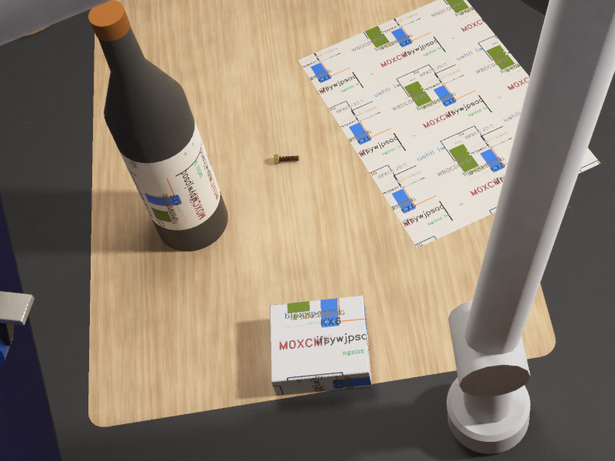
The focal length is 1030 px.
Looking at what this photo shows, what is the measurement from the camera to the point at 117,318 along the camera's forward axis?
40.66 inches

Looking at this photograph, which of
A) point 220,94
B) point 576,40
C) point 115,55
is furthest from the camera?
point 220,94

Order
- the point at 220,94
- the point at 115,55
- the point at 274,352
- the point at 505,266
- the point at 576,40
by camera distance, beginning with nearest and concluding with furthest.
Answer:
the point at 576,40 < the point at 505,266 < the point at 115,55 < the point at 274,352 < the point at 220,94

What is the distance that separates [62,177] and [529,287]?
2.041 ft

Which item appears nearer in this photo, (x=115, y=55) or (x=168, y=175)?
(x=115, y=55)

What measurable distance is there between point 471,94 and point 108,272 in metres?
0.434

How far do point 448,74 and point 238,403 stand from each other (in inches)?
17.43

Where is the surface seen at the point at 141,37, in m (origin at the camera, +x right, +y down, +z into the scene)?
(-0.201, -0.234, 1.253)

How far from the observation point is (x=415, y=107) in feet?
3.708

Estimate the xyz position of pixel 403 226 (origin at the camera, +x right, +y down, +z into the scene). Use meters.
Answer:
(0.098, -0.004, 1.045)

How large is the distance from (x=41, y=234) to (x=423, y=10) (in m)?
0.507

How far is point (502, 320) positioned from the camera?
0.733 metres

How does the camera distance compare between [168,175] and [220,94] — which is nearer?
[168,175]

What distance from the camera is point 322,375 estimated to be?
36.68 inches

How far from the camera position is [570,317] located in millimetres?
962

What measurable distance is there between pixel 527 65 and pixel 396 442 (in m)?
0.463

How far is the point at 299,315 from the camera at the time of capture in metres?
0.970

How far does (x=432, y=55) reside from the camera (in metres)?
1.169

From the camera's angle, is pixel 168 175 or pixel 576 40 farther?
pixel 168 175

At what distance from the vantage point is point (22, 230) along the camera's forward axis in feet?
3.653

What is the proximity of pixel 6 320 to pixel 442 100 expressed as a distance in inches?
23.64

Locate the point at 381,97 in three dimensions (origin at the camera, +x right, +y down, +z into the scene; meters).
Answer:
(0.082, -0.148, 1.145)

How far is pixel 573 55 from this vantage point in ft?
1.697
